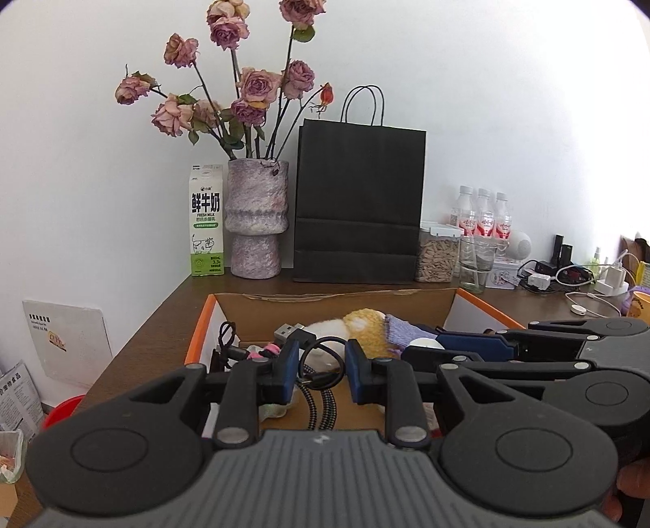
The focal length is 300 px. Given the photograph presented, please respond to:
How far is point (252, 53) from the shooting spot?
0.572 meters

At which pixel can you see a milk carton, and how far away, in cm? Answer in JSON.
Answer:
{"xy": [206, 221], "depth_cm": 58.4}

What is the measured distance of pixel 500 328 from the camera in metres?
0.311

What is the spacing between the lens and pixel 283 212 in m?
0.598

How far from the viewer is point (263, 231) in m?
0.575

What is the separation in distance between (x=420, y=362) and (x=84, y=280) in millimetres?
918

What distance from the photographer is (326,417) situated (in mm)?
228

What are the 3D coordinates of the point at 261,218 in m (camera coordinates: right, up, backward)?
(-0.117, 0.103, -0.567)

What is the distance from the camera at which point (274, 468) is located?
1.91 inches

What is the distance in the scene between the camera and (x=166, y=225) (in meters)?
0.671

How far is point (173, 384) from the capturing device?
8.2 centimetres

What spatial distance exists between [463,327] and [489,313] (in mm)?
50

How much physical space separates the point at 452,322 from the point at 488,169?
52.3 cm

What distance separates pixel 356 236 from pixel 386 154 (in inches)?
7.10

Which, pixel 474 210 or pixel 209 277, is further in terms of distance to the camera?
pixel 474 210

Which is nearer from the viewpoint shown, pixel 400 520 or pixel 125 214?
pixel 400 520

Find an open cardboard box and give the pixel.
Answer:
(337, 312)

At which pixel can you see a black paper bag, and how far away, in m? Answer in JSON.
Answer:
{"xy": [359, 203], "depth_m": 0.588}

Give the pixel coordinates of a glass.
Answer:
(475, 264)

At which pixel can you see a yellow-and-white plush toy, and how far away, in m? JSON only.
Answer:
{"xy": [361, 325], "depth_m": 0.315}

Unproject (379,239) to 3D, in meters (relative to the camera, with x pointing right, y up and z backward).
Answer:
(0.115, 0.066, -0.606)

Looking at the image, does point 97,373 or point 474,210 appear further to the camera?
point 97,373
